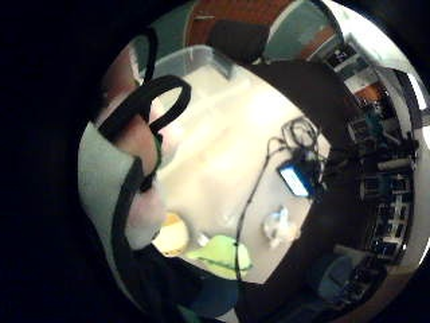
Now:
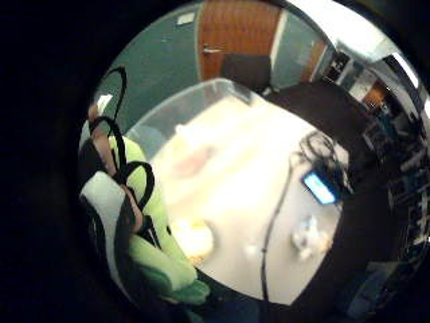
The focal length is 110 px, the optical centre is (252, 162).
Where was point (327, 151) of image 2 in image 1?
[309, 141]
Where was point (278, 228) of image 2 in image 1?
[251, 216]
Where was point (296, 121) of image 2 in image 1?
[281, 103]
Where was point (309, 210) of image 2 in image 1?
[282, 201]
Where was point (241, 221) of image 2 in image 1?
[213, 209]
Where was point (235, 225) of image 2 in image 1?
[208, 213]
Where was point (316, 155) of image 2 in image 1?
[297, 144]
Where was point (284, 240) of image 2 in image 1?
[255, 228]
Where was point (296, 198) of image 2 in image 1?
[270, 188]
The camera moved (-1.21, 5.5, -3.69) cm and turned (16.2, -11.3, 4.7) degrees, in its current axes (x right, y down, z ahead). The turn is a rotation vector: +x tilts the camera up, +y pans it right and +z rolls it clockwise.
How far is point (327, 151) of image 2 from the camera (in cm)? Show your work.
In image 1: (309, 141)
Lens distortion: too large to triangulate
Estimated depth ≈ 45.7 cm
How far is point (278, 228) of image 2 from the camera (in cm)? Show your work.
In image 1: (251, 216)
Lens distortion: too large to triangulate
Estimated depth ≈ 30.9 cm
